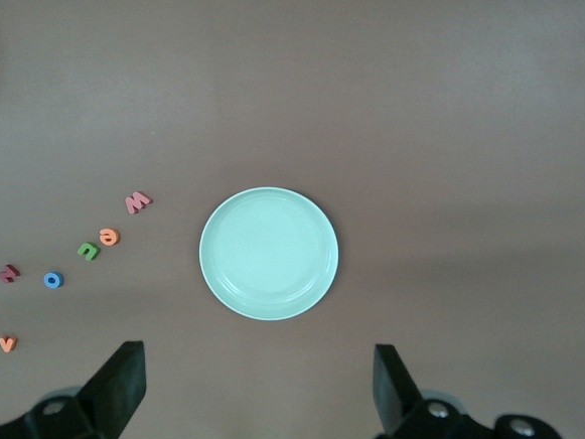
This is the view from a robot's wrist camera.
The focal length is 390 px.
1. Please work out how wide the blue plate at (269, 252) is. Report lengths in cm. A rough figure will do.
Close to 20 centimetres.
